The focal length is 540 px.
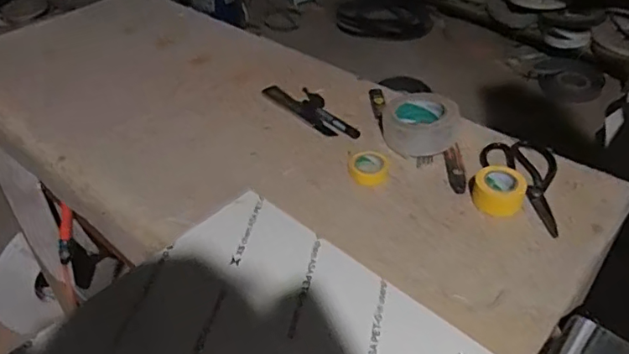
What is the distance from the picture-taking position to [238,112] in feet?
3.077

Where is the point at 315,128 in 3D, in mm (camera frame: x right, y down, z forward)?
(2, -80, 897)

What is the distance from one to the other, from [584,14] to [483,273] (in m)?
2.355

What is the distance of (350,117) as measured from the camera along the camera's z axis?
90.1 cm

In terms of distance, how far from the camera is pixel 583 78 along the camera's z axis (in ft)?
8.084

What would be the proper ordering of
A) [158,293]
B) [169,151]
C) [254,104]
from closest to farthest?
[158,293]
[169,151]
[254,104]

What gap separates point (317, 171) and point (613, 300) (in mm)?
1318

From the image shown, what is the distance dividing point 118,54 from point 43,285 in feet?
2.825

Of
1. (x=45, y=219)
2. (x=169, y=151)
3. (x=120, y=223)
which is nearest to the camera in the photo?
(x=120, y=223)

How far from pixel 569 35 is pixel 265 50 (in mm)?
2056

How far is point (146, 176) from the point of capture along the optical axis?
81.6 cm

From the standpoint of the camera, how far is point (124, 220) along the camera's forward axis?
0.753 metres

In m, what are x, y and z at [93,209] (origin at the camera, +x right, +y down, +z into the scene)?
(-0.324, 0.047, 0.788)

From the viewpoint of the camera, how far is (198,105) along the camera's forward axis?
96.0 centimetres

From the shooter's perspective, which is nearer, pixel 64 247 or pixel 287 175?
pixel 287 175

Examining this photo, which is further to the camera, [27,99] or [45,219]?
[45,219]

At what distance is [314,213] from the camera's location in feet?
2.417

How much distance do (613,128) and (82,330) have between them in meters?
0.906

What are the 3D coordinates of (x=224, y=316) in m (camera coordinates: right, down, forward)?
(-0.099, 0.154, 0.592)

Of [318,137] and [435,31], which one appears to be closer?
[318,137]

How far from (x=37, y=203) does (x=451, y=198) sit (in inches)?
34.38

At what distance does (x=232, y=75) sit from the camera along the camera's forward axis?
99.4 cm

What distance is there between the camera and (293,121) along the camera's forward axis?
35.79 inches
